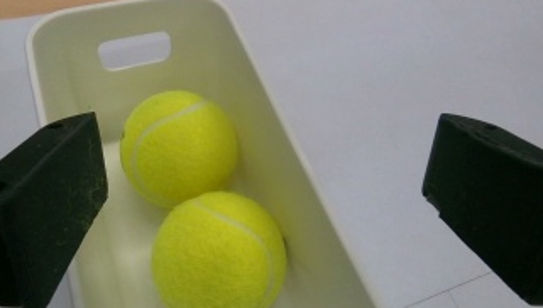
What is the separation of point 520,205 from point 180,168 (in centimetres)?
15.5

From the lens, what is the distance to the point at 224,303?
158 millimetres

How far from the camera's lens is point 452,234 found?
0.797ft

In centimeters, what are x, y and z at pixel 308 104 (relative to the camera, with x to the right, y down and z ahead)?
(2.8, -3.9, 28.8)

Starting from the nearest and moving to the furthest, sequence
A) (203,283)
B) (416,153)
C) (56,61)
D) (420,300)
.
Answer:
(203,283)
(56,61)
(420,300)
(416,153)

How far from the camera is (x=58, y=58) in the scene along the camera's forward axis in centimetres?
18.2

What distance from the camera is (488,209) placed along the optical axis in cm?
7.8

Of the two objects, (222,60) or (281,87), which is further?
(281,87)

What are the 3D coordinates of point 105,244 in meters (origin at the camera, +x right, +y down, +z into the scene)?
(-0.096, 0.052, 0.203)

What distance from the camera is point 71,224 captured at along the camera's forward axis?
0.245ft

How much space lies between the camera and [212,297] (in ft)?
0.514

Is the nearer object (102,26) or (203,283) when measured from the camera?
(203,283)

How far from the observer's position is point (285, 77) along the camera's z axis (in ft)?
0.983

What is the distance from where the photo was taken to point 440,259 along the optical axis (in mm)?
232

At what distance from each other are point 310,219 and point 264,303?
48 mm

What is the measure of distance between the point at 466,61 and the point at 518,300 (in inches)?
7.81

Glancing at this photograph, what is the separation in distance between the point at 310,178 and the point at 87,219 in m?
0.086

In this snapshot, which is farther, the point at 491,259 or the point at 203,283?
the point at 203,283

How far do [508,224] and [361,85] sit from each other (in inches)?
9.61

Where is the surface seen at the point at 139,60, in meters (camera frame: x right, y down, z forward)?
(-0.103, -0.073, 0.278)

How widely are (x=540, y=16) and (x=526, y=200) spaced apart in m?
0.418

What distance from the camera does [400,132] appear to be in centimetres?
28.3

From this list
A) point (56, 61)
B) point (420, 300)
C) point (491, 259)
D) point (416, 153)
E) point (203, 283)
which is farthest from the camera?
point (416, 153)
